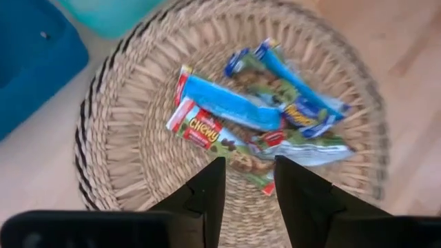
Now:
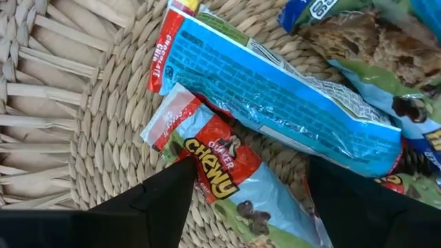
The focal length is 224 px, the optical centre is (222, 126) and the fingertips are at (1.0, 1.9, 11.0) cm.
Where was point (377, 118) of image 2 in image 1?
[267, 106]
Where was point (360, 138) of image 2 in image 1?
[262, 114]
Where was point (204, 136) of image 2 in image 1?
[199, 116]
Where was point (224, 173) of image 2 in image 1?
[212, 130]
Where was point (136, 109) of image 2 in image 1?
[167, 113]
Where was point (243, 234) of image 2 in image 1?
[226, 153]
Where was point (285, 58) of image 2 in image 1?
[230, 87]
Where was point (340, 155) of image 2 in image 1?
[255, 121]
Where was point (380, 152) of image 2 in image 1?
[271, 119]
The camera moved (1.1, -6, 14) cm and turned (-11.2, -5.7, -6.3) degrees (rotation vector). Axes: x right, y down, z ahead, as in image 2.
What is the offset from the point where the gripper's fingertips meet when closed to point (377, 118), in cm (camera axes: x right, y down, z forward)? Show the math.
In image 1: (267, 106)
Lens distortion: small
Corrected for the turn = (267, 106) rotated by (11.2, 5.7, 6.3) degrees = (297, 66)
Disparity in x = 297 - 377 = -80 px
Pixels from centre = 297 - 222 = 75 px
Depth = (focal length * move right - pixels from centre * move ahead) / disparity = (224 * 1.1 - 75 * 14) / (-80) = (246.4 - 1050) / (-80) = -803.6 / (-80) = 10.0 cm
Right of the camera = (x - centre x) * depth / focal length = (377 - 222) * 10.0 / 224 = 6.9 cm
Down from the camera = (y - centre y) * depth / focal length = (118 - 126) * 10.0 / 224 = -0.4 cm
From the fingertips = (right, down, depth) - fingertips = (6.9, -0.4, 10.0) - (1.0, 1.9, 11.0) = (5.9, -2.3, -1.0) cm
If I closed now, would that point be between the fingertips? no
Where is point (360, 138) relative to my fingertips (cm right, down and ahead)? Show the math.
In image 1: (262, 114)
Lens distortion: small
Corrected for the turn = (262, 114) rotated by (11.2, 5.7, 6.3) degrees = (291, 74)
Disparity in x = 291 - 360 = -69 px
Pixels from centre = 291 - 222 = 69 px
Depth = (focal length * move right - pixels from centre * move ahead) / disparity = (224 * 1.1 - 69 * 14) / (-69) = (246.4 - 966) / (-69) = -719.6 / (-69) = 10.4 cm
Right of the camera = (x - centre x) * depth / focal length = (360 - 222) * 10.4 / 224 = 6.4 cm
Down from the camera = (y - centre y) * depth / focal length = (138 - 126) * 10.4 / 224 = 0.6 cm
From the fingertips = (right, down, depth) - fingertips = (6.4, 0.6, 10.4) - (1.0, 1.9, 11.0) = (5.4, -1.3, -0.6) cm
If I closed now, would that point be between the fingertips? no
